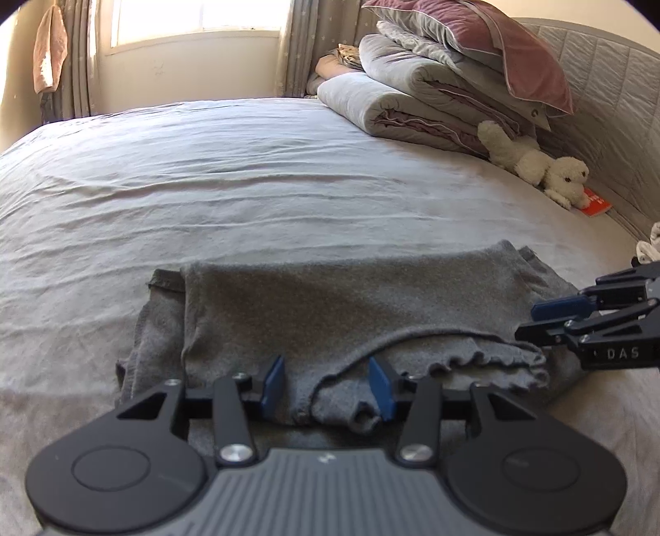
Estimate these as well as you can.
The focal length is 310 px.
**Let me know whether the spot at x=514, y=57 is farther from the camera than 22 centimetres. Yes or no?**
yes

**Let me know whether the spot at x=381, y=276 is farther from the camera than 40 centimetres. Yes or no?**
no

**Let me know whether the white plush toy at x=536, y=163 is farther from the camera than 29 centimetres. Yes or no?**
yes

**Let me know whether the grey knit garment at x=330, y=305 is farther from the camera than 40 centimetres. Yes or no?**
no

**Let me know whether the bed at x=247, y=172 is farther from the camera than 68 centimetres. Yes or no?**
no

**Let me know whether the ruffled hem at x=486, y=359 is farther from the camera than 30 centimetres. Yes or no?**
no

